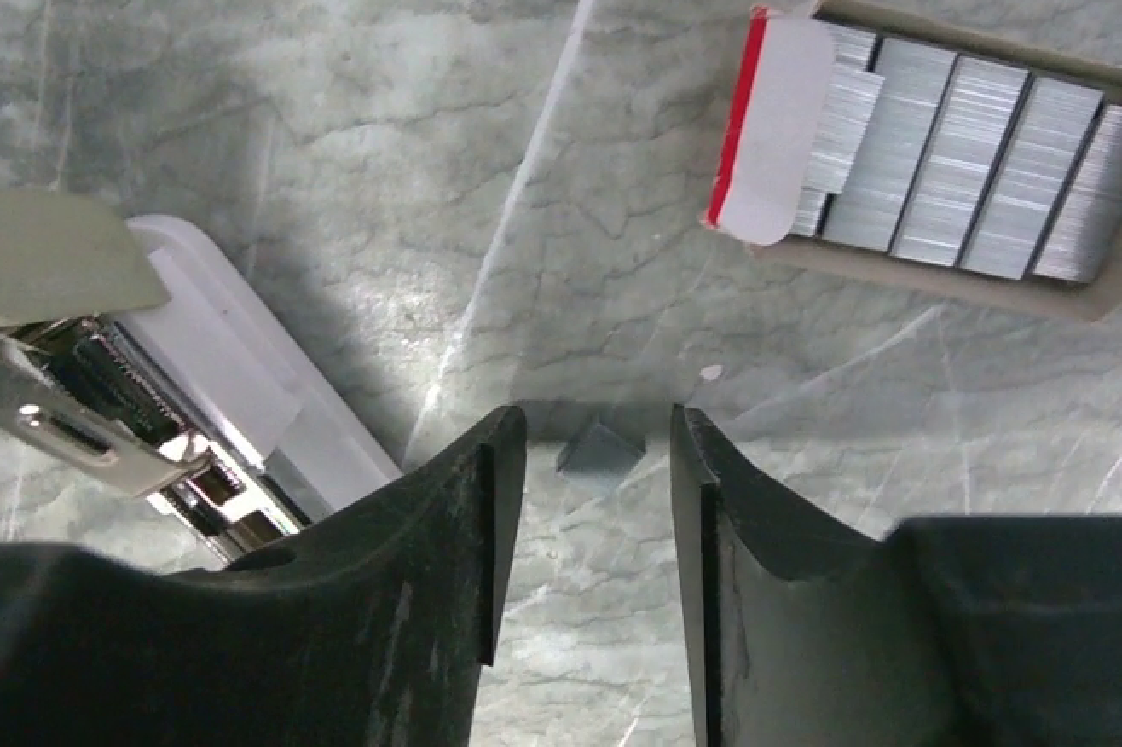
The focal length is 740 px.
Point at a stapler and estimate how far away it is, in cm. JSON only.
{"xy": [191, 439], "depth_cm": 11.7}
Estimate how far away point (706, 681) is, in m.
0.09
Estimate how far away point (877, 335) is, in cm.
14.7
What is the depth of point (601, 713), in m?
0.19
